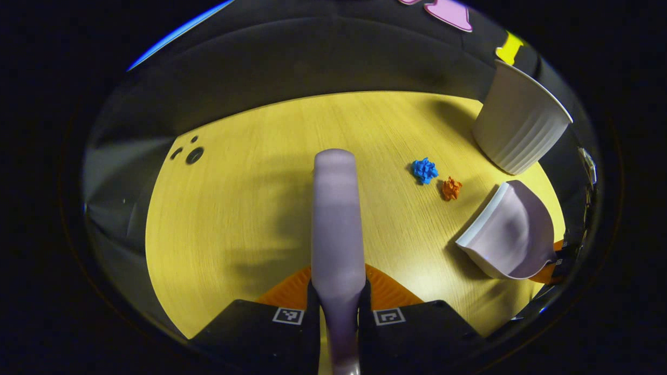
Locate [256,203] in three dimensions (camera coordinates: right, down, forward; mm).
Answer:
(-108, 25, 224)

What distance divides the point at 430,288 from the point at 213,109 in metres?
0.55

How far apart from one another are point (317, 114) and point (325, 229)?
0.978ft

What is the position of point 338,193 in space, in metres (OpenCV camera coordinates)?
(0.003, 0.006, 0.129)

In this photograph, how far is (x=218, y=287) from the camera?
154 mm

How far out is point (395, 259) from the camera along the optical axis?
180mm

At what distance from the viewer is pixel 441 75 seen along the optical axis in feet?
0.96

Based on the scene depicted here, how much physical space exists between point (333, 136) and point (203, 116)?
0.33 meters

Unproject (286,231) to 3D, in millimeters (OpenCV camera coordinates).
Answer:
(-59, 62, 203)

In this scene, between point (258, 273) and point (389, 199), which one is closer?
point (258, 273)

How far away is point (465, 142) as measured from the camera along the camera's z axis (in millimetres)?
284

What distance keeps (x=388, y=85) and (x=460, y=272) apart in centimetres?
46.7

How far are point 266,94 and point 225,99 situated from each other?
0.10 metres

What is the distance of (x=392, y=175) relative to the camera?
0.24 meters

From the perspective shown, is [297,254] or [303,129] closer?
[297,254]

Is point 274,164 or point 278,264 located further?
point 274,164

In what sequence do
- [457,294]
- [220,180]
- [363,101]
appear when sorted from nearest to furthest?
1. [457,294]
2. [220,180]
3. [363,101]

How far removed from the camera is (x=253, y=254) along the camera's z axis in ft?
0.60

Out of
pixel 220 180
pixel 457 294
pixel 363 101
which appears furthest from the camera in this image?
pixel 363 101

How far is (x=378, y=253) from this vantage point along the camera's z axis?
0.18 metres

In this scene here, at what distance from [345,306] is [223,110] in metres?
0.46

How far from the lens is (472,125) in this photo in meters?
0.32

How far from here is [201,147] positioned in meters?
0.30
